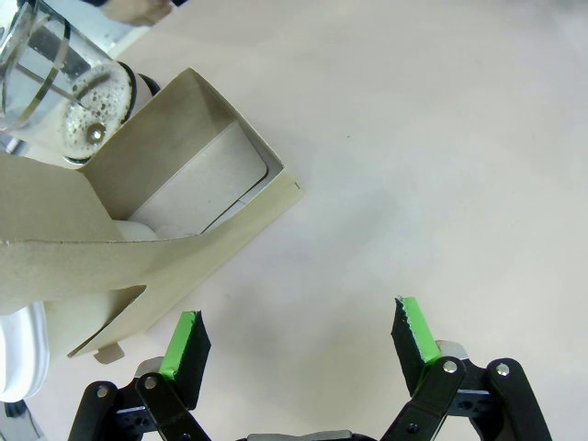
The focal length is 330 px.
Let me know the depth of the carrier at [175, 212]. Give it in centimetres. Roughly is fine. 26 cm
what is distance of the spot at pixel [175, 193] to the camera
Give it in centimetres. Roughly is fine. 26 cm
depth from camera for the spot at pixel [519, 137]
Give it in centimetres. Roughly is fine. 23 cm
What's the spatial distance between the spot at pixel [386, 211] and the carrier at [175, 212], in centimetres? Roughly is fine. 17 cm
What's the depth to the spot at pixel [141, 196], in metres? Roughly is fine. 0.25 m
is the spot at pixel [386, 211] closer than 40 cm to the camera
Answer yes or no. Yes
